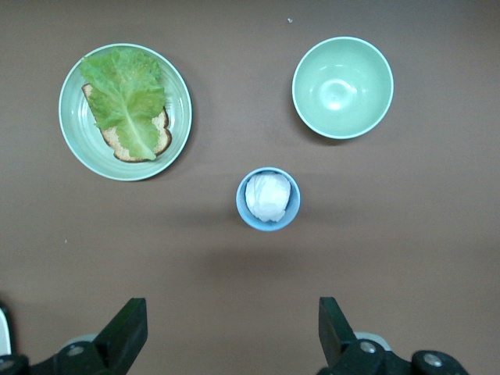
- Let me know the depth of the pale-green bowl located at (x=342, y=87). (in centimeters) Number only.
= 44.4
- Move the jaws to point at the green plate located at (x=176, y=82): how far each way? (in centimeters) Number only. Positive means right and up.
= -10.4, 19.8
- Along the gripper's forward direction, how far do the fingertips have left to the green plate located at (x=176, y=82)? (in centimeters) Number only.
= 30.5
- Could you tell me how far to the left or right the pale-green bowl located at (x=342, y=87) is from the fingers? (in centimeters) Number only. Use signs: + is right.
= 14.2
- by how far is the pale-green bowl located at (x=342, y=87) above or below the gripper axis in the wrist cam image
(in centimeters) Number only. Count up as positive.
= 18.9
